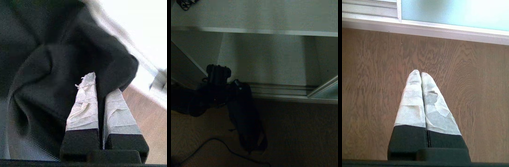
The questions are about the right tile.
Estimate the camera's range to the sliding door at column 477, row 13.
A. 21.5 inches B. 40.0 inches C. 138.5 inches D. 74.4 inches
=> A
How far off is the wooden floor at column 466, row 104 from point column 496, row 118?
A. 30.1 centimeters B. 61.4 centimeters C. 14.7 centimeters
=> C
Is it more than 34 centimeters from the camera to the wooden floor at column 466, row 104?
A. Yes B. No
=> A
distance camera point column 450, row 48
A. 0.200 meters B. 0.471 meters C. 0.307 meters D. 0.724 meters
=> D
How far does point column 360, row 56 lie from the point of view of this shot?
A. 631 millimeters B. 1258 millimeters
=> A
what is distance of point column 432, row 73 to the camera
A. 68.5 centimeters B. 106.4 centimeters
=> A
